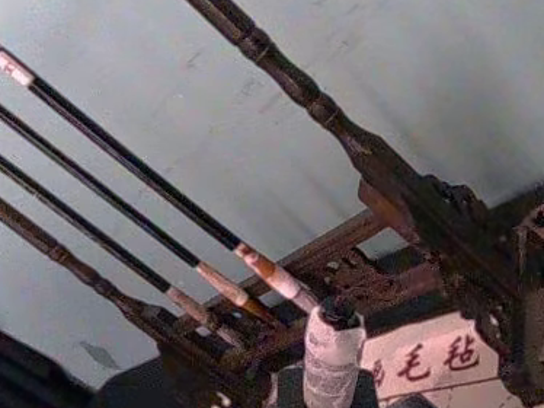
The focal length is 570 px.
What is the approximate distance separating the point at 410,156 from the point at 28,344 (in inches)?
32.35

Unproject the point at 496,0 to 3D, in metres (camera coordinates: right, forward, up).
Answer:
(0.122, 0.302, 0.110)

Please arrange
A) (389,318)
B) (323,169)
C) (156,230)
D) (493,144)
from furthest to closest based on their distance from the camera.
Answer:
(323,169) > (389,318) > (493,144) > (156,230)

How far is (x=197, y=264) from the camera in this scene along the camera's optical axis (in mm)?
351

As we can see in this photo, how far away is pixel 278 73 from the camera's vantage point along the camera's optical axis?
245mm

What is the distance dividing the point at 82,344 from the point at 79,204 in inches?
15.26

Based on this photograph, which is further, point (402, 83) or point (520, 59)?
point (402, 83)

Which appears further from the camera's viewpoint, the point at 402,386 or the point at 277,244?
the point at 277,244

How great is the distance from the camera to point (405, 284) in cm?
31.1

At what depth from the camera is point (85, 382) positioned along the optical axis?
3.356 ft

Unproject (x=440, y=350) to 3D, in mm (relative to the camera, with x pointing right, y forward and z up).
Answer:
(102, 340, -88)

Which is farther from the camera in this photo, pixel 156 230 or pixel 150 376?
pixel 150 376

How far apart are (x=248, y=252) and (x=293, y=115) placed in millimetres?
134

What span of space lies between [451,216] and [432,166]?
0.13 m

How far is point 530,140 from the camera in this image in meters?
0.35

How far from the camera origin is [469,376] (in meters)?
0.31

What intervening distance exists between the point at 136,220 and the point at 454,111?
209mm

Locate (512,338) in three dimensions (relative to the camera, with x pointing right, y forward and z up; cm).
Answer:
(11.5, 26.7, -6.4)

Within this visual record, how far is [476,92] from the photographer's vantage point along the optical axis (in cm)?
34.5

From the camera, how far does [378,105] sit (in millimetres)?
379

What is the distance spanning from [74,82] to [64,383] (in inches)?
28.07

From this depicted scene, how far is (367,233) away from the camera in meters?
0.29

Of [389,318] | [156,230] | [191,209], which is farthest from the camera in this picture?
[389,318]
